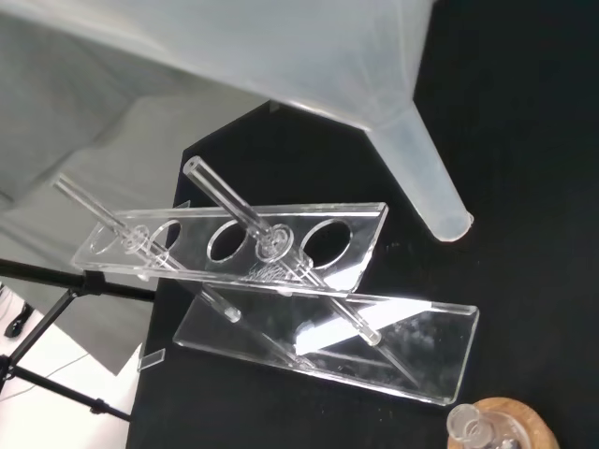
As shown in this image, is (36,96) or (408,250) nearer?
(408,250)

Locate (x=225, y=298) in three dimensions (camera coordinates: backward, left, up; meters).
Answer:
(-0.750, 0.101, -0.097)

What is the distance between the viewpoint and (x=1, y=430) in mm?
2132

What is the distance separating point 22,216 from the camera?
1.589 metres

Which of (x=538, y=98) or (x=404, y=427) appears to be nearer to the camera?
(x=404, y=427)

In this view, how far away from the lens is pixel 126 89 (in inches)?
57.17

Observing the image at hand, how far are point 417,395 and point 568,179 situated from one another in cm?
25.9

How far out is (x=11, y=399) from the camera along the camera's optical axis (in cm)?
221.2

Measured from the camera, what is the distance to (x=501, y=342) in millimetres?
506

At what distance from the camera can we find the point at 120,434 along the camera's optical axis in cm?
174.5

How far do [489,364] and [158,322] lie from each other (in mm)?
477

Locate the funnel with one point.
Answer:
(412, 179)

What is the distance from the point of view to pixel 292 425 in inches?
22.79

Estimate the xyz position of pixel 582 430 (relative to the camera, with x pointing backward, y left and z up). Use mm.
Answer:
(-431, -210, -154)

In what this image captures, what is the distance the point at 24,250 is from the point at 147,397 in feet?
3.562

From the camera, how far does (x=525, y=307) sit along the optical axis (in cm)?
51.3

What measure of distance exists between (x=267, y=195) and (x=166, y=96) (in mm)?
763

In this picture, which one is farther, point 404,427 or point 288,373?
point 288,373
